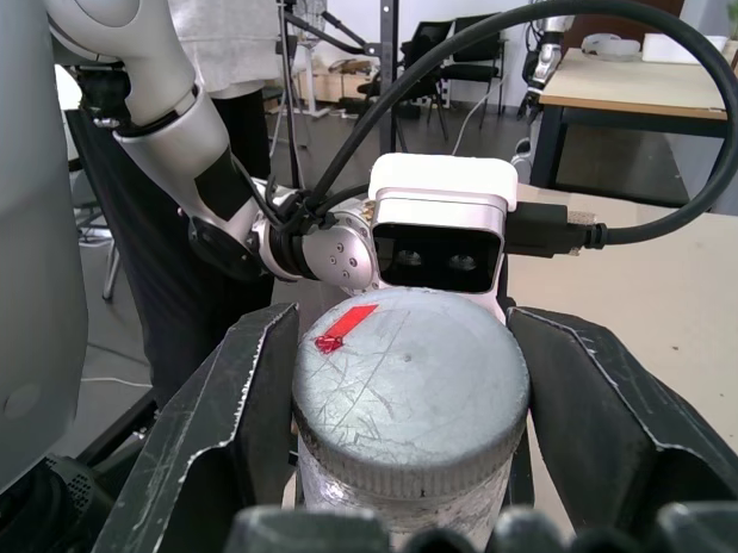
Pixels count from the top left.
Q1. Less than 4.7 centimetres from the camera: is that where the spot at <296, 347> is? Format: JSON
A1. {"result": false}

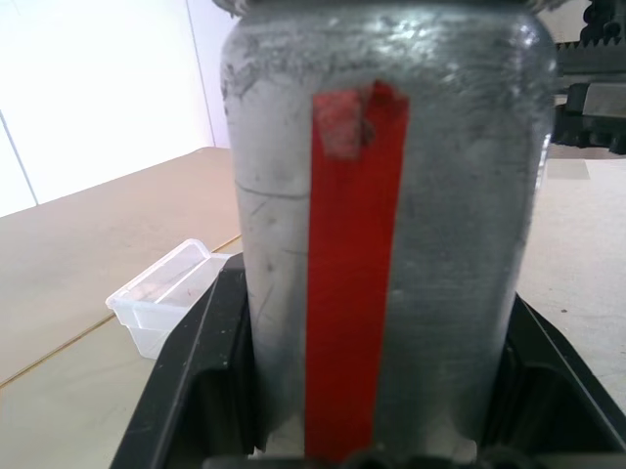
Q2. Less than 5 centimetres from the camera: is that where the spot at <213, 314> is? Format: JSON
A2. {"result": false}

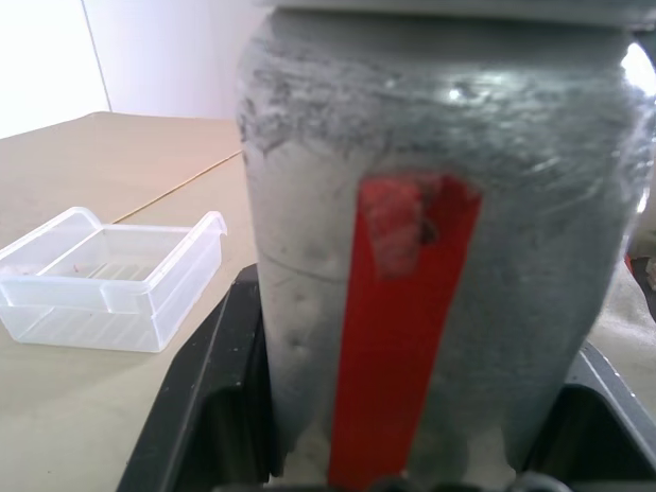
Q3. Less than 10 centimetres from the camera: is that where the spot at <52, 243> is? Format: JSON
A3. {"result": false}

